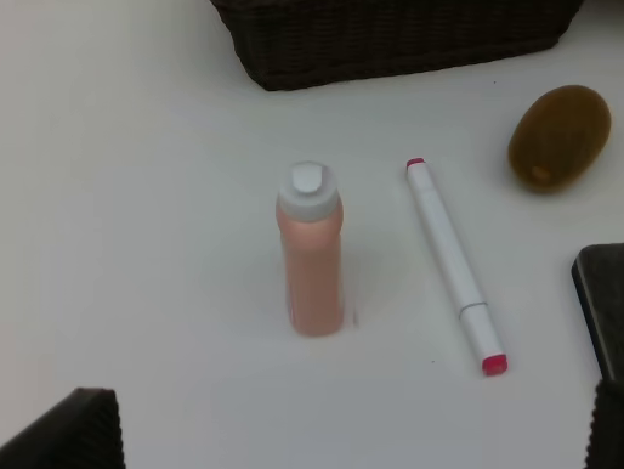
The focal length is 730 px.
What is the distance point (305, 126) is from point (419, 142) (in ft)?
0.273

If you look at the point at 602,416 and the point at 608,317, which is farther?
the point at 608,317

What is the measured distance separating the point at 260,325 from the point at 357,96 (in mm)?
203

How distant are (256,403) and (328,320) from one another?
2.40 inches

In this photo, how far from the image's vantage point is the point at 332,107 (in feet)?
1.786

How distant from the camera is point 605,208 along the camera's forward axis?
0.484 m

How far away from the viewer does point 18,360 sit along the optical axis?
43.0 cm

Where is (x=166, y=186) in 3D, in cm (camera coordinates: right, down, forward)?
(-9.8, -3.3, 50.3)

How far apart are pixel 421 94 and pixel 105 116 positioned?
0.768 feet

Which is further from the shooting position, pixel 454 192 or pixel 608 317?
pixel 454 192

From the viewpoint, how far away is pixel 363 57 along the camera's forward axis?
53.8 centimetres

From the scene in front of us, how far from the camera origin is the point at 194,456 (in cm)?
39.4

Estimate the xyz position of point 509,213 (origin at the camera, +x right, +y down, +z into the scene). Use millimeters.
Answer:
(130, -14, 483)

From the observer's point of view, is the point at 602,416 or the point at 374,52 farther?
the point at 374,52

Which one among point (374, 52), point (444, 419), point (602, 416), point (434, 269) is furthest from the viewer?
point (374, 52)

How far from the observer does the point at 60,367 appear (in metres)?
0.427

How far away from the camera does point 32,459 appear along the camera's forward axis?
9.6 centimetres

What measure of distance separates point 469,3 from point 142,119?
0.246 m

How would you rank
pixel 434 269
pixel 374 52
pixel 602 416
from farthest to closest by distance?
1. pixel 374 52
2. pixel 434 269
3. pixel 602 416

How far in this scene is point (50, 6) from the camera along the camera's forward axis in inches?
24.38

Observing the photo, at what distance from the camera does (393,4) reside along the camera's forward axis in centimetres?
49.5

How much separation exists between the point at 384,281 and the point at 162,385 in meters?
0.145

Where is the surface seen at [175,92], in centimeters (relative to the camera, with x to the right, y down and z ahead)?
(-10.2, -10.6, 55.6)
